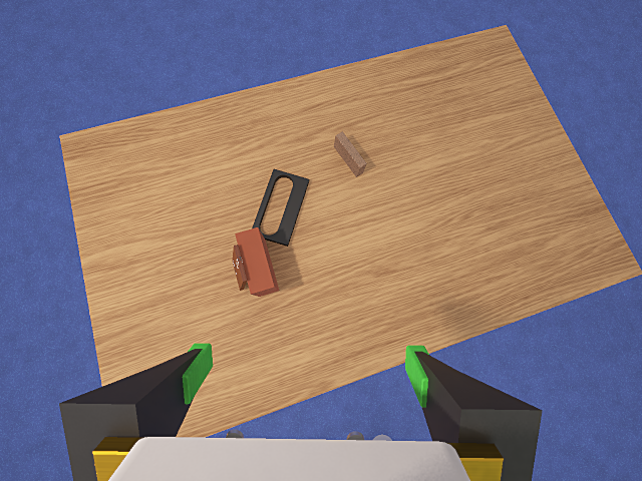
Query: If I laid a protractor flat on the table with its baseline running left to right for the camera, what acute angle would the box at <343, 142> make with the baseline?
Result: Roughly 56°.
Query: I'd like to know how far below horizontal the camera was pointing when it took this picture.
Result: Roughly 77°.
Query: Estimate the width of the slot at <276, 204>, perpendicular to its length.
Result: Roughly 32 mm.
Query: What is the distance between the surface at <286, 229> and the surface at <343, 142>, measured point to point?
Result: Roughly 175 mm.
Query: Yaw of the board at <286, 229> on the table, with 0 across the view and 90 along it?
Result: Roughly 74°.
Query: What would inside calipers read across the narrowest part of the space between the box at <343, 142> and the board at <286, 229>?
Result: Roughly 74 mm.
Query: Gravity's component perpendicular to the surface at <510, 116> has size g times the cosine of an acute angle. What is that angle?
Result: Roughly 0°.
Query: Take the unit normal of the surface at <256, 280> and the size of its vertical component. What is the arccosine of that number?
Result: Roughly 0°.
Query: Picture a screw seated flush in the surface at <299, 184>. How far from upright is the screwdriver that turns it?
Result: Roughly 0°.
